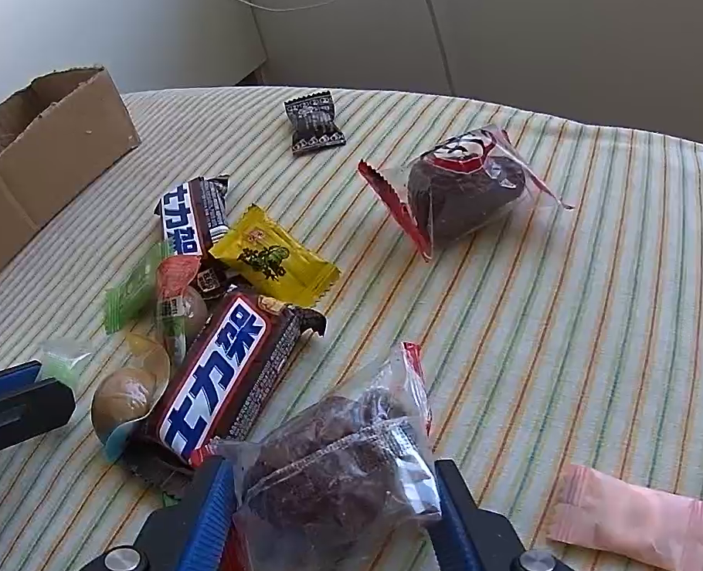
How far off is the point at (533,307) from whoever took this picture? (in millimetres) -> 160
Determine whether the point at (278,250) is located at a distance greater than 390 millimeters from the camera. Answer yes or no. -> No
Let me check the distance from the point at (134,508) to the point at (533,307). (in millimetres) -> 153
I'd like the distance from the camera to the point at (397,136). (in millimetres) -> 245
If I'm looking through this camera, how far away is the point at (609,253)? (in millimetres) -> 170
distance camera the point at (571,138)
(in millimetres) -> 223
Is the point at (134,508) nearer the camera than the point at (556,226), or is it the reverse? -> point at (134,508)
